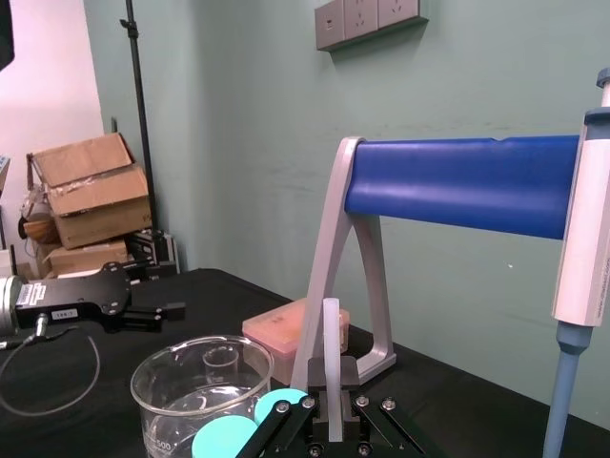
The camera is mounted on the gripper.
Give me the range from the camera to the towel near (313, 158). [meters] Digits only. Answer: no towel visible
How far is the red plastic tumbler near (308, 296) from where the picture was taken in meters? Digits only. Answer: not found
